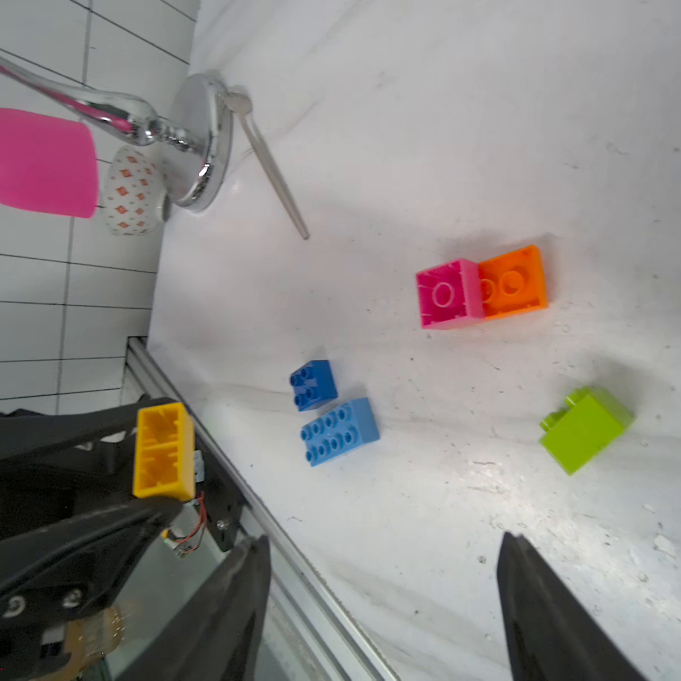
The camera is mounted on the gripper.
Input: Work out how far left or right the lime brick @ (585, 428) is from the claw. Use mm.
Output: Roughly 87 mm to the right.
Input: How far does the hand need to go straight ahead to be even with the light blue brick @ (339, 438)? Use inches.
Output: 6 in or so.
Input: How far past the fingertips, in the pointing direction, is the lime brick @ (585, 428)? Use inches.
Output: I'd say 3 in.
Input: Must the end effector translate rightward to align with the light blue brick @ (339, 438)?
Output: no
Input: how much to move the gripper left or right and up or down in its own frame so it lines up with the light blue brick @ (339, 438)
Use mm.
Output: It's 35 mm to the left and 98 mm down.
